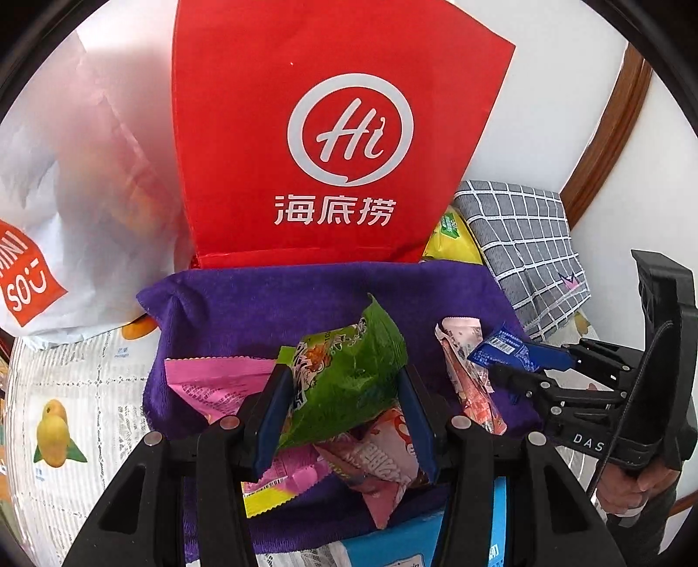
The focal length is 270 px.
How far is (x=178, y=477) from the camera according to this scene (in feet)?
0.194

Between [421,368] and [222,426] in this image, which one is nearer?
[222,426]

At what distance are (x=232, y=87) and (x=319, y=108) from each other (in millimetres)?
54

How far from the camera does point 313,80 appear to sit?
0.368ft

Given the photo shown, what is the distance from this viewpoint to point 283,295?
23.3 cm

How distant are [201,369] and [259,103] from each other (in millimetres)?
155

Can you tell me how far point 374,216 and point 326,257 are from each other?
5.7 cm

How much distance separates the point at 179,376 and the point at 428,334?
0.706 feet

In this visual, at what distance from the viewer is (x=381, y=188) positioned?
0.190m

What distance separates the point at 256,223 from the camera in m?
0.190

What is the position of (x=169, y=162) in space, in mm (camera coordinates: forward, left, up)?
(202, 177, 142)

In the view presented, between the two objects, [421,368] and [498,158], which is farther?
[498,158]

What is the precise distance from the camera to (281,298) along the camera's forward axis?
233 millimetres

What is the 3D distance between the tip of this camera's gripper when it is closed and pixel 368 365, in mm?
26

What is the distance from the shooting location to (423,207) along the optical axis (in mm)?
219

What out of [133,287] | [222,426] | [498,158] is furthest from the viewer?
[498,158]

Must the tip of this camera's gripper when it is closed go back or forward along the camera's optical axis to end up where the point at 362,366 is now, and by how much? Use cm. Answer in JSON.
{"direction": "back", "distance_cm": 2.2}

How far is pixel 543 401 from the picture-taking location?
123 millimetres

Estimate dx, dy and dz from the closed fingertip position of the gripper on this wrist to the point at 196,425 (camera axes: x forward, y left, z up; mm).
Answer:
(9, 94, -44)

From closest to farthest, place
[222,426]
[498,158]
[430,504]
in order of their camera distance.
[222,426], [430,504], [498,158]

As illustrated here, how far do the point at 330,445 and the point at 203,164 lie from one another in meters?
0.180

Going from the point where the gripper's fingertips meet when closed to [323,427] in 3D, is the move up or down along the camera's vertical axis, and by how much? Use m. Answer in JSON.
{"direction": "down", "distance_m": 0.019}

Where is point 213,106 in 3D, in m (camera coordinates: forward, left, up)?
(0.108, 0.073, 0.111)

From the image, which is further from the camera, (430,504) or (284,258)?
(284,258)

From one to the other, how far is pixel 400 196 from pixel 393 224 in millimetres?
29

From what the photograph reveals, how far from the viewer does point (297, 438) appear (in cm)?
10.7

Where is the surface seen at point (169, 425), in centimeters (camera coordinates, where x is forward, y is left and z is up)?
(12.5, 10.5, -7.4)
